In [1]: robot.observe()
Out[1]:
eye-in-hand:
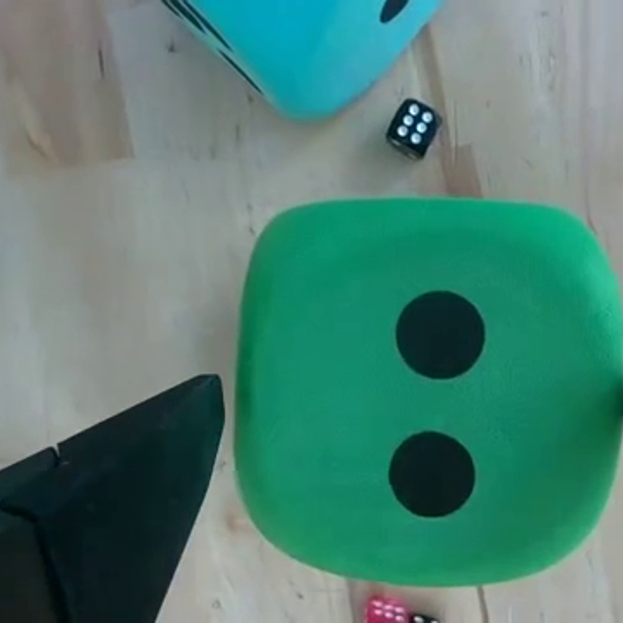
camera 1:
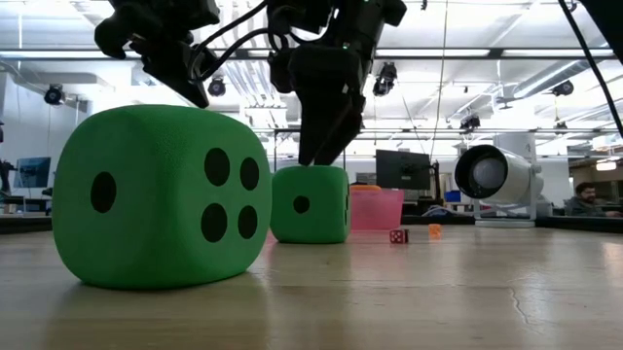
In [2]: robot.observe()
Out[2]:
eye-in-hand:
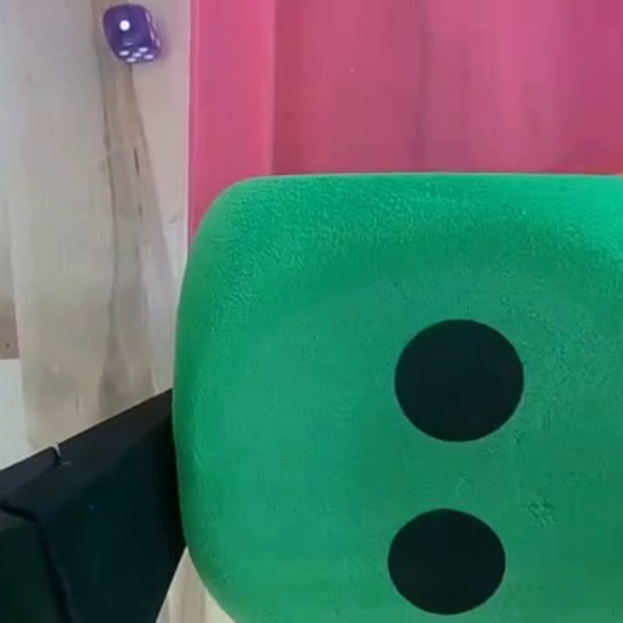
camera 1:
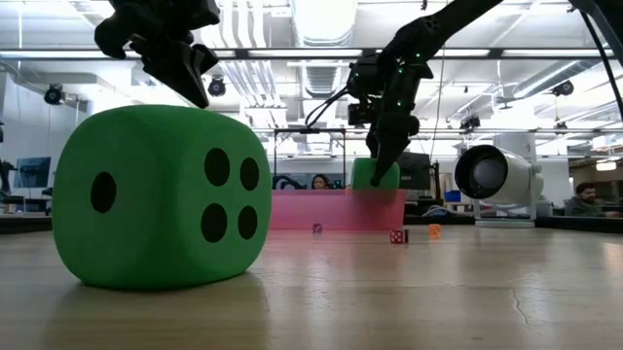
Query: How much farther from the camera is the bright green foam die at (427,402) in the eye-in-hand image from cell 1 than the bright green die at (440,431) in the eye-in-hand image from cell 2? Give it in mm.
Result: 33
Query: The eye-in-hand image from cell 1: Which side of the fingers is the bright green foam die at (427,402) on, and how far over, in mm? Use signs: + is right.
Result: -3
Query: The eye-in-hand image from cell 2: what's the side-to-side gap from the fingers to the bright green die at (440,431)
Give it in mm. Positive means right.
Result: -3
